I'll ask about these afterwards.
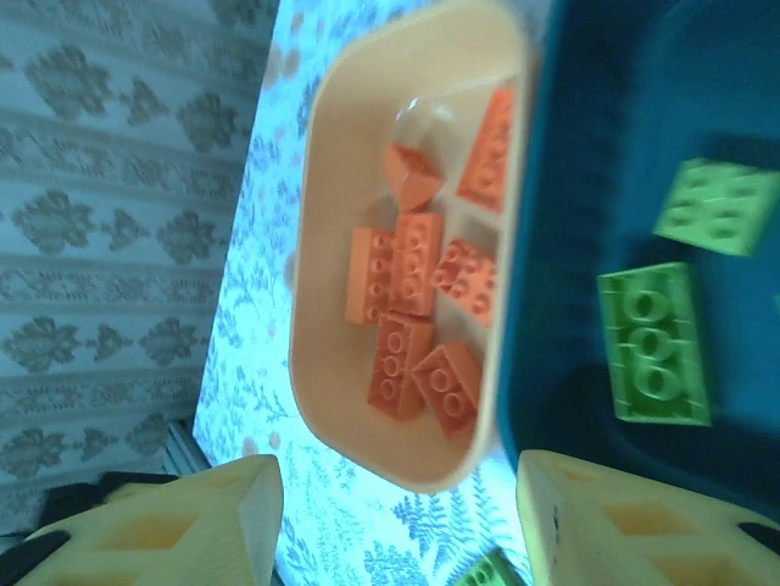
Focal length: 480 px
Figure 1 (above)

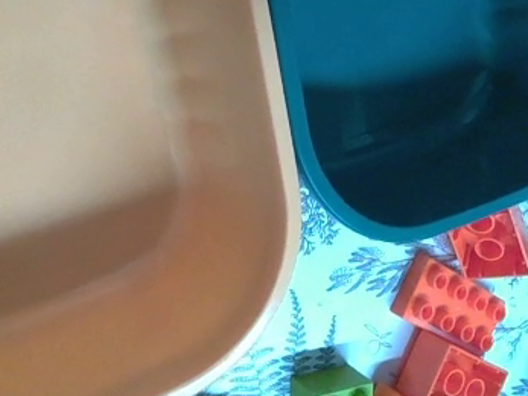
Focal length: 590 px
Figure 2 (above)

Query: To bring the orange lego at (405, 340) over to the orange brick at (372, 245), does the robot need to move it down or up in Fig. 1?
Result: Up
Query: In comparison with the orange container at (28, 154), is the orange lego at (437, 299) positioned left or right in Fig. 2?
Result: Right
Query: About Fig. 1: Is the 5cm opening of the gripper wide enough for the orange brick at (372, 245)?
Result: Yep
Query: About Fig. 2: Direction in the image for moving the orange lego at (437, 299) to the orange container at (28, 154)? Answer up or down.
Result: Up
